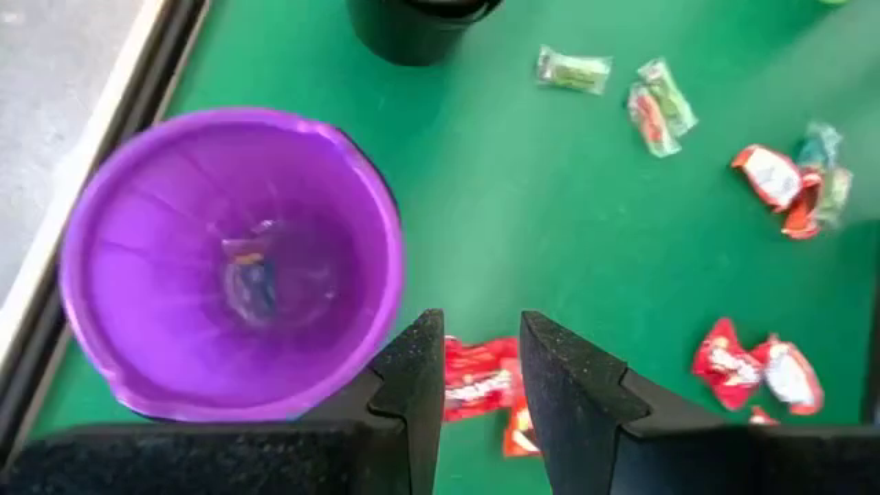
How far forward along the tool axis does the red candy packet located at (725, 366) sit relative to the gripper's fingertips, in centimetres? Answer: About 25.0 centimetres, forward only.
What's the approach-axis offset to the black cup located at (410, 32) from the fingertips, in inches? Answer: Approx. 10.9 inches.
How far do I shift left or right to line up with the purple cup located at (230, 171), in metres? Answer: Just about 0.147 metres left.
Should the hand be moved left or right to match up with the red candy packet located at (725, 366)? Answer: It's right for the red candy packet located at (725, 366).
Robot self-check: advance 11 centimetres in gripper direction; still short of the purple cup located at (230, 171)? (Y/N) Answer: Y.
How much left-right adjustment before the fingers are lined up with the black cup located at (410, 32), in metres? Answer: Estimate: 0.037 metres left.
